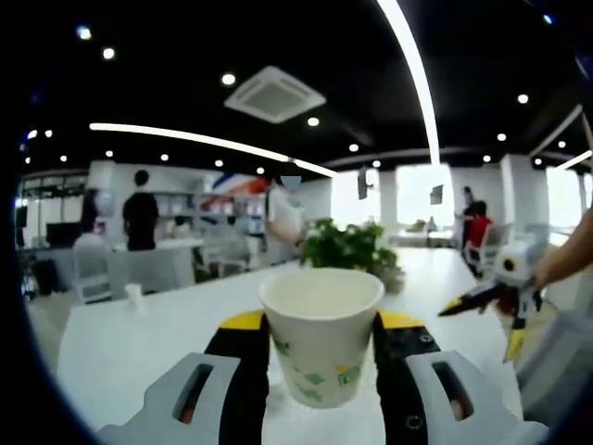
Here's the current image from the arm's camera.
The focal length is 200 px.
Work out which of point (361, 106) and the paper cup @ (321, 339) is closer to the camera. Point (361, 106) and the paper cup @ (321, 339) differ in depth, and the closer of them is the paper cup @ (321, 339).
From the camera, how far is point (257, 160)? The camera is separated from point (257, 160) by 5.70m.
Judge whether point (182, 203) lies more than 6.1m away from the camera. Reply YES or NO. NO
